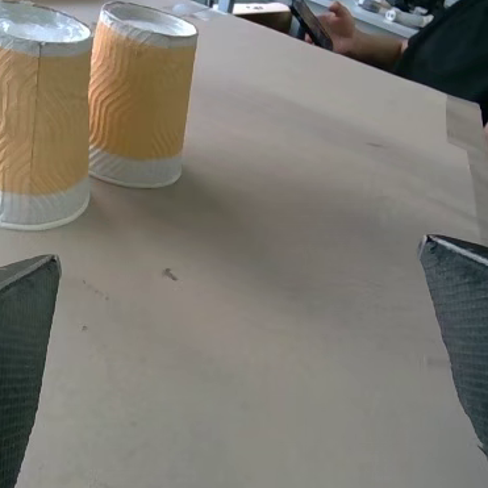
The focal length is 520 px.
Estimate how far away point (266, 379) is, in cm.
20.1
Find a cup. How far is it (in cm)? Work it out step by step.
Pixel: (19, 155)
Opposite edges: (15, 227), (30, 3)
Apparent size = √((30 - 15)² + (227 - 3)²) = 225 px
Real size ≈ 10.0 cm
Depth = focal length · real size / apparent size = 520 · 10.0 / 225 = 23.1 cm
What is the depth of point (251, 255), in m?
0.267
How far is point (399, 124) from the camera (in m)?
0.518
